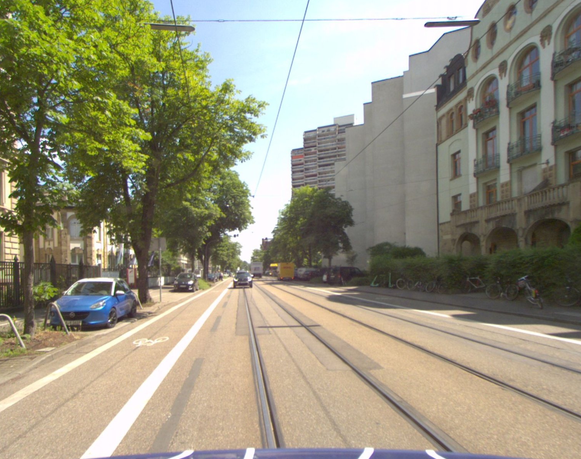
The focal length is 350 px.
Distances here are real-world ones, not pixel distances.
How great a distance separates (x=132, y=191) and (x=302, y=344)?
11826 millimetres

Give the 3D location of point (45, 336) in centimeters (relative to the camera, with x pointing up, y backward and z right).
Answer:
(-274, -810, -637)

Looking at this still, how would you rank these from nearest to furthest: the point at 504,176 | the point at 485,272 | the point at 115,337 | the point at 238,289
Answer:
the point at 115,337
the point at 485,272
the point at 504,176
the point at 238,289

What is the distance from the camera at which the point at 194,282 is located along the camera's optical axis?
27.8 meters

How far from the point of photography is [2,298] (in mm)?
11520

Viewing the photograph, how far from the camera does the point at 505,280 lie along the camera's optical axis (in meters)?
16.1

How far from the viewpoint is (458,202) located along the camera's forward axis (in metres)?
30.7

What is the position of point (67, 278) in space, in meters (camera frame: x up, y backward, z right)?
(-2.46, -16.33, -11.33)

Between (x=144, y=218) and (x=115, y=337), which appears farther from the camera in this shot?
(x=144, y=218)

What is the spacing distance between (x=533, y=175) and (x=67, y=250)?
1435 inches

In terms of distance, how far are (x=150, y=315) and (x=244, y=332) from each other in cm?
644

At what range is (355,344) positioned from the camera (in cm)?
750

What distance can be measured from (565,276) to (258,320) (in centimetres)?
1086

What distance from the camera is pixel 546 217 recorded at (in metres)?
19.2

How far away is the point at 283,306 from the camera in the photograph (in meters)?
15.3

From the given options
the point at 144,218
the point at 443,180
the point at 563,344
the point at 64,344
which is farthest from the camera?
the point at 443,180

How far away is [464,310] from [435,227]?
1002 inches

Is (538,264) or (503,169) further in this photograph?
(503,169)

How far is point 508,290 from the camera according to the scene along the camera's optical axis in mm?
15780

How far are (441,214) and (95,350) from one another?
30.6 metres

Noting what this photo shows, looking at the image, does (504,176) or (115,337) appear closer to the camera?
(115,337)

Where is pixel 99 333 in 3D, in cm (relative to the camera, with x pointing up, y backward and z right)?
(-305, -943, -566)

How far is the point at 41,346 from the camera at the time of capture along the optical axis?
6.69 meters
